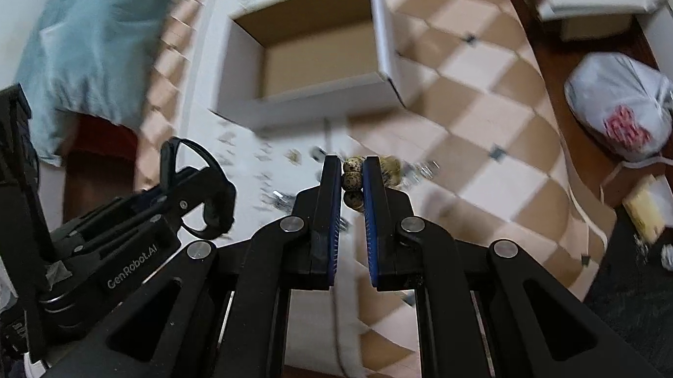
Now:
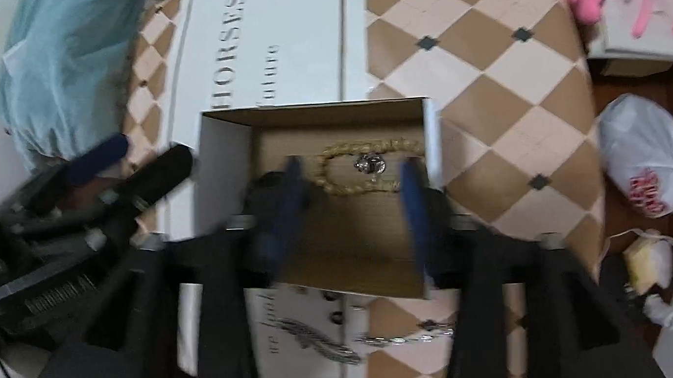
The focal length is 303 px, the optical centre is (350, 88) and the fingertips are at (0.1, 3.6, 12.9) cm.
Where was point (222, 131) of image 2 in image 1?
[241, 37]
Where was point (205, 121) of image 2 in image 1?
[231, 27]
